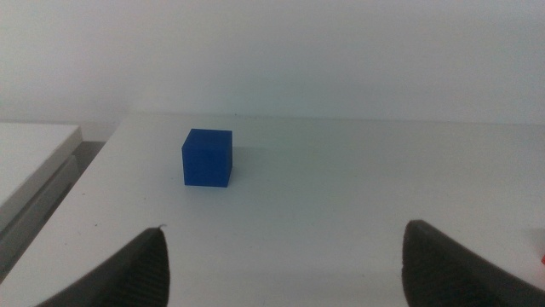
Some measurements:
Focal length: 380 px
remaining end effector advance to the blue cube at (207, 148) in mm?
305
How far do I shift left or right to line up with the blue cube at (207, 148) in mm? Use signs: + is right.
-77
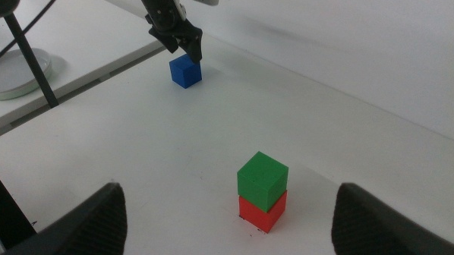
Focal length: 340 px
remaining end effector advance to the green cube at (264, 172) in mm?
307
How far do I shift left or right to line up with the green cube at (264, 172) in mm? Count right as positive.
66
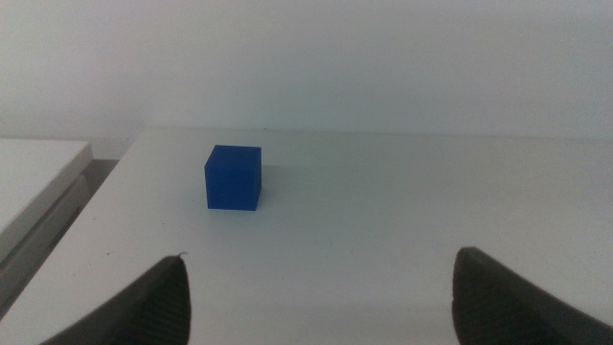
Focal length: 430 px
remaining end effector advance to the blue cube at (233, 167) in mm?
305
How far do I shift left or right to line up with the blue cube at (233, 167) in mm? Positive means right.
-77
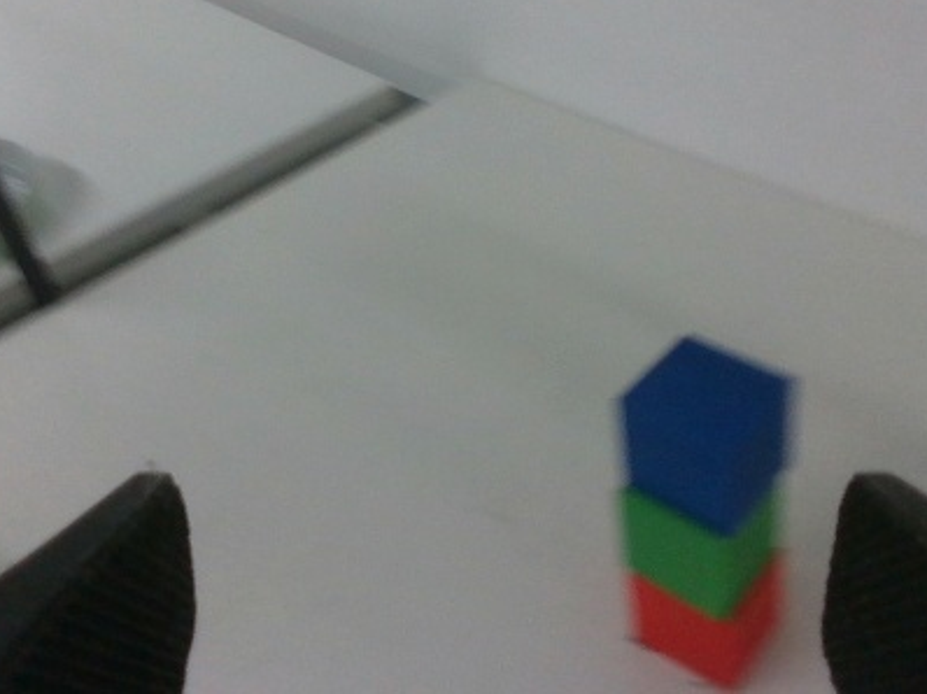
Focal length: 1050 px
remaining end effector advance to the green cube at (704, 564) in mm?
267
How far do I shift left or right to line up with the green cube at (704, 564) in mm? Count right as positive.
97
